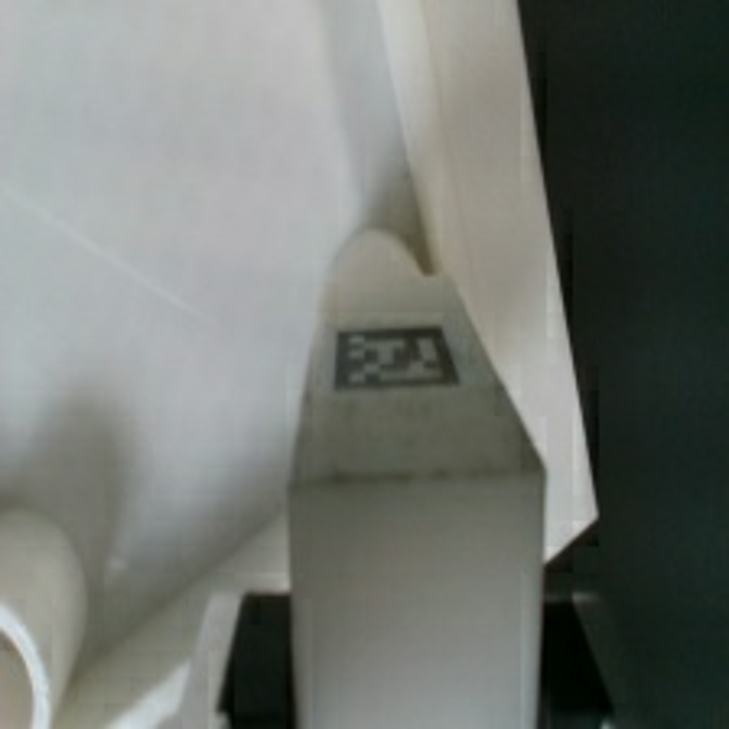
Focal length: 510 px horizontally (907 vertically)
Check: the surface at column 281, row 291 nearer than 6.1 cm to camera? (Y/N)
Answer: N
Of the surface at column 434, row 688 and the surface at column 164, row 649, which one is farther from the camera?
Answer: surface at column 164, row 649
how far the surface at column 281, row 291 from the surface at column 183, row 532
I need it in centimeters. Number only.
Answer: 5.3
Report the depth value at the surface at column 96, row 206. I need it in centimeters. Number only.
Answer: 14.2
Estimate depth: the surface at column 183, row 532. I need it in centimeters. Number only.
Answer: 16.0
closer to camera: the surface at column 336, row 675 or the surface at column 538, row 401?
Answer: surface at column 336, row 675
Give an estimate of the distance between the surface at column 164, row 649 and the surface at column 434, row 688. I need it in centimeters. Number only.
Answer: 10.9
